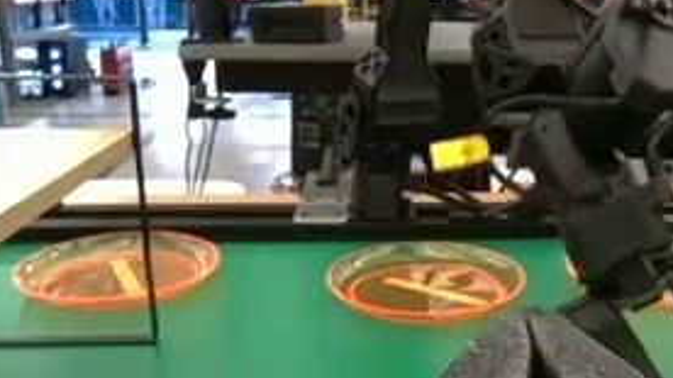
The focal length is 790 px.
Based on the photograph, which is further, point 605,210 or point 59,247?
point 59,247

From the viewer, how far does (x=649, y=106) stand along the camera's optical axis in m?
0.41

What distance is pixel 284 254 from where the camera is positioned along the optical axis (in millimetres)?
715

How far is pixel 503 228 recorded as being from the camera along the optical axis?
0.74 metres

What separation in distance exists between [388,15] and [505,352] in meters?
0.64

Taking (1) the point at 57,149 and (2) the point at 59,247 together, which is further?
(2) the point at 59,247

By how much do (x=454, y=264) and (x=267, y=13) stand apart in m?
0.60

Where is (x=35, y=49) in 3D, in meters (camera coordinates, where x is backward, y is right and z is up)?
(-4.769, -1.667, 0.778)

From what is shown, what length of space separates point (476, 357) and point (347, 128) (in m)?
0.69

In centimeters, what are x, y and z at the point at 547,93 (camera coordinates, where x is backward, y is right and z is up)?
(-47.4, 13.0, 5.8)

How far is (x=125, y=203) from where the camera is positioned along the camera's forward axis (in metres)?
0.81

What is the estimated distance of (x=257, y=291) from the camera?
0.64m

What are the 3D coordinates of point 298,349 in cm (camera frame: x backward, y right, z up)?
(-53.3, -2.3, -10.8)

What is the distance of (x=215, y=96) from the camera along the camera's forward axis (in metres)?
1.18

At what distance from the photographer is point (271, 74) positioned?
110.4 centimetres

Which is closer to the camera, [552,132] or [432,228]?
[552,132]

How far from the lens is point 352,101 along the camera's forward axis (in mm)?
766

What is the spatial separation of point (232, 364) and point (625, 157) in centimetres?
28.0

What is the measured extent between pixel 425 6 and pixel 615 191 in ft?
1.03

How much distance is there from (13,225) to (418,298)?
31.0 cm

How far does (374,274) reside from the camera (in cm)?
64.2
